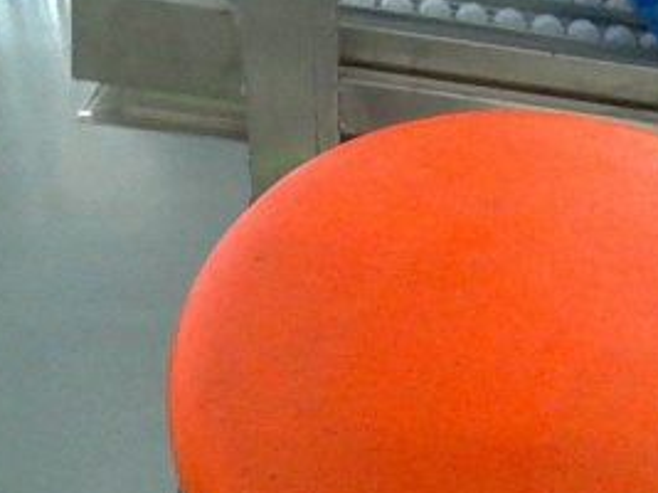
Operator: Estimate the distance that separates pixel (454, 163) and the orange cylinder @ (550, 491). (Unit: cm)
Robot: Approximately 2.4 cm
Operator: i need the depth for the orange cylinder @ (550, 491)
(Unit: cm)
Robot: Approximately 5.9 cm
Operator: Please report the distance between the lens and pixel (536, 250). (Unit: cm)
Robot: Approximately 6.5 cm
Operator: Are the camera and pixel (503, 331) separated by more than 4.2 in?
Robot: No
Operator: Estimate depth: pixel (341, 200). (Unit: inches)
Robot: Approximately 2.7 in
